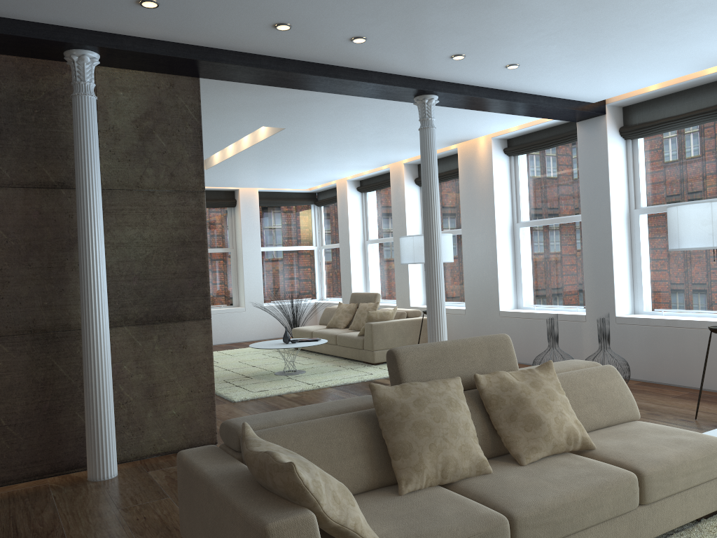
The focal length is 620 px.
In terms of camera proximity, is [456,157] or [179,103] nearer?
[179,103]

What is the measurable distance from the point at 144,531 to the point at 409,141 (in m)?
6.13

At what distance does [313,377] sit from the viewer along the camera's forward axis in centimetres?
764

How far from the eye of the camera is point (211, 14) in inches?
155

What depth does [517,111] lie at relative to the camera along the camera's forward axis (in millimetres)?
6489

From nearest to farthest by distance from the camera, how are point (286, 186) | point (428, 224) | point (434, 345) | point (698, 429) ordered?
1. point (434, 345)
2. point (698, 429)
3. point (428, 224)
4. point (286, 186)

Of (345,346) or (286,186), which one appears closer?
(345,346)

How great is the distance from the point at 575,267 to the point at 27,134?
19.9 feet

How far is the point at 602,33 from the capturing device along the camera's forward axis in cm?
463

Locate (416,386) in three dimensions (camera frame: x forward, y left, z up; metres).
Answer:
(2.87, -0.27, -0.54)

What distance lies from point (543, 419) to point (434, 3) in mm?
2624

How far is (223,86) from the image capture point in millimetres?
5466

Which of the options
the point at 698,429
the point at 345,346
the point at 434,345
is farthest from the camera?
the point at 345,346

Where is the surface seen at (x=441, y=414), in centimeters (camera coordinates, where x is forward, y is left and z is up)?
(278, -37, -65)

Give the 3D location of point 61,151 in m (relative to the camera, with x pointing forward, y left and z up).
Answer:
(4.38, 2.10, 0.83)

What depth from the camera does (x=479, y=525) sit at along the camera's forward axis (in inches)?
91.2

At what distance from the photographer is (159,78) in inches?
187

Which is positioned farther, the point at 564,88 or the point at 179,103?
the point at 564,88

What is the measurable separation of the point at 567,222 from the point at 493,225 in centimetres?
102

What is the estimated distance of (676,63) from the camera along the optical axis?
5434 mm

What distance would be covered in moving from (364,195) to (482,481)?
9.40 m

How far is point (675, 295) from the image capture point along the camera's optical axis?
6.56 metres

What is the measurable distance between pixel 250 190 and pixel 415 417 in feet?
33.2
